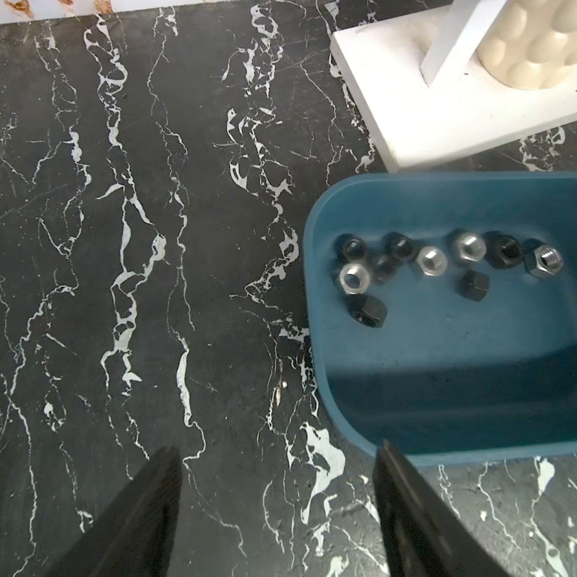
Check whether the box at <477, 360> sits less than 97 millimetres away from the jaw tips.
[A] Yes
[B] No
B
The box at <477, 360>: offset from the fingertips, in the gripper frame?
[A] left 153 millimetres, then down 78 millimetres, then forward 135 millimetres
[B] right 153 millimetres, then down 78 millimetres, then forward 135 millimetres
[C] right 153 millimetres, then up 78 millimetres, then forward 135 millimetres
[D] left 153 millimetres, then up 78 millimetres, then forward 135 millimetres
B
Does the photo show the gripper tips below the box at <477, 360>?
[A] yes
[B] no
A
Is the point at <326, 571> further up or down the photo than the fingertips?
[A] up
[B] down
B
